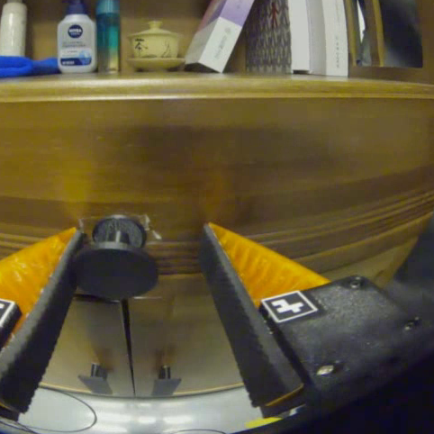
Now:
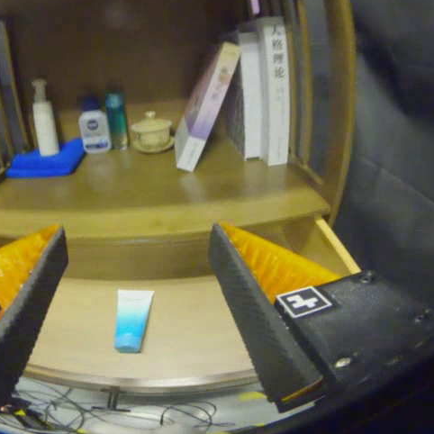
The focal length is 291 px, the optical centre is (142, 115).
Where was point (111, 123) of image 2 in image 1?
[99, 37]
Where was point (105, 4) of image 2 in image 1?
out of view
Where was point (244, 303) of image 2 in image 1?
on the gripper
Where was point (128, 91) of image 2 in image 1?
[127, 3]
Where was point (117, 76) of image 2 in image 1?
out of view
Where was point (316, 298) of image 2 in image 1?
on the gripper
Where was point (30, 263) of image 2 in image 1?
on the gripper
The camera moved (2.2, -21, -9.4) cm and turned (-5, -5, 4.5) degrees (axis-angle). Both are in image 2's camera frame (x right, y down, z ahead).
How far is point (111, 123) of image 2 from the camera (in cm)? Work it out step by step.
Same point in image 1: (99, 37)
Lens distortion: too large to triangulate
Depth ≈ 53.3 cm
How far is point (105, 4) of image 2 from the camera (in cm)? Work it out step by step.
Same point in image 1: out of view, so can't triangulate
Depth ≈ 48.5 cm
